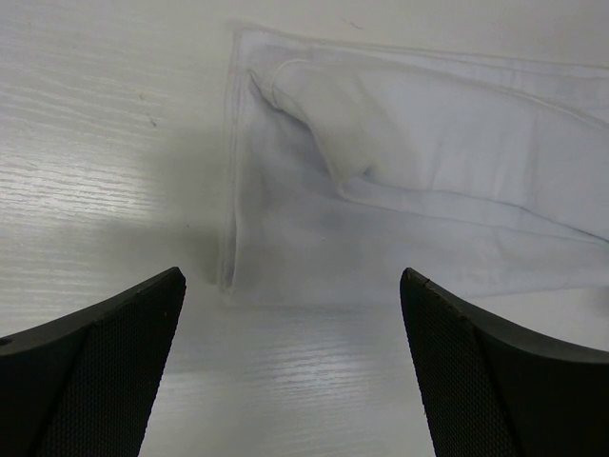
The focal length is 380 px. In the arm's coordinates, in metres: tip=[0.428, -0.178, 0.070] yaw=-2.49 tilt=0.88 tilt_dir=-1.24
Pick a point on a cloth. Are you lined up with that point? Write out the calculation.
Cloth: at (455, 167)
Spot straight below the gripper: (257, 257)
Error right in the image ≈ 0.125 m
Error up in the image ≈ 0.053 m
Image right, in the arm's axes = (cos(yaw), sin(yaw)) = (cos(-2.49), sin(-2.49)) = (-0.795, -0.606)
Image up, in the arm's axes = (-sin(yaw), cos(yaw)) = (0.606, -0.795)
Move = error right × image right + error up × image up = 0.125 × (-0.795, -0.606) + 0.053 × (0.606, -0.795) = (-0.067, -0.118) m
Goal = tip + move = (0.428, -0.178) + (-0.067, -0.118) = (0.361, -0.296) m
Length of the move = √((-0.067)² + (-0.118)²) = 0.136 m
Lined up (within 0.02 m)? 0.136 ≥ 0.02, so no
